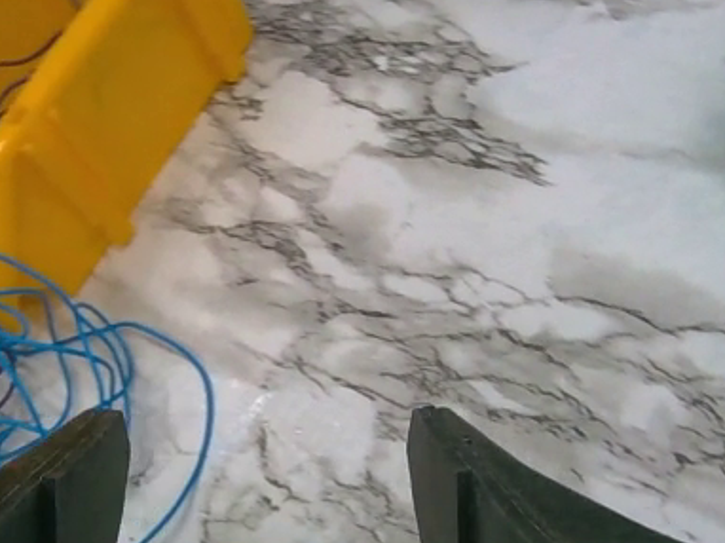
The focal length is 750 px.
To come in line with the gripper, should the smooth plastic yellow bin at (44,192) be moved right or left in this photo?
Answer:
right
Is a 20 cm forward movement of the gripper going to overshoot the smooth plastic yellow bin at (44,192) with the fingertips? (yes/no)
Answer:
yes
